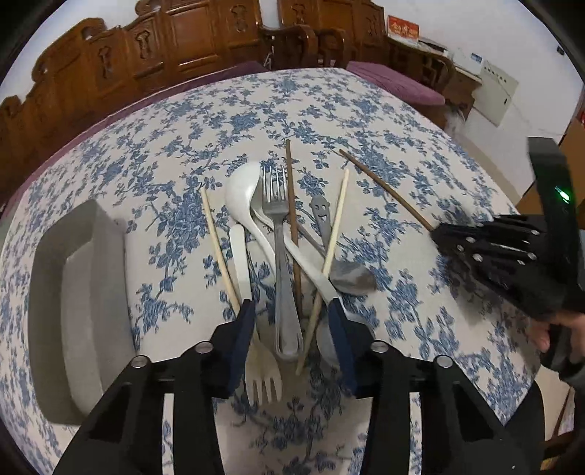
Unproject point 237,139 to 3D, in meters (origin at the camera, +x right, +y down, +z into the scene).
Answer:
(-0.076, -0.152, 0.279)

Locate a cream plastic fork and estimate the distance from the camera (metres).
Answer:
(263, 376), 0.141 metres

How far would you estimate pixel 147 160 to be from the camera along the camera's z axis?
0.872 feet

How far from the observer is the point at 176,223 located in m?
0.21

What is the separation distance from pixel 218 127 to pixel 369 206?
25.4 cm

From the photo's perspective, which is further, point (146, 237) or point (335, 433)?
point (146, 237)

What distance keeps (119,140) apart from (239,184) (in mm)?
362

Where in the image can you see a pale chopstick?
(331,249)

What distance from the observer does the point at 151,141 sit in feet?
0.96

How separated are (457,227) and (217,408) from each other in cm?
26.1

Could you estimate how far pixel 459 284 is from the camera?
0.18m

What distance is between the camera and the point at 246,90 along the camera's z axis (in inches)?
15.09

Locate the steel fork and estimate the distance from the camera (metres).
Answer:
(280, 249), 0.181 metres

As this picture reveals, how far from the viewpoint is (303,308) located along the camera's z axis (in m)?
0.17

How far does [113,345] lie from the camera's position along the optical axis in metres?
0.12

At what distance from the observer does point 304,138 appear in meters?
0.28

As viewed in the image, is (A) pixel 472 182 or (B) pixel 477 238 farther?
(A) pixel 472 182

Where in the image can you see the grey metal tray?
(79, 292)

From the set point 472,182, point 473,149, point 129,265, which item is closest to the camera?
point 129,265

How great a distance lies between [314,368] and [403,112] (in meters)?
0.47

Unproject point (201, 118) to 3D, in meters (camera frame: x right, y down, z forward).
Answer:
(-0.158, -0.227, 0.321)
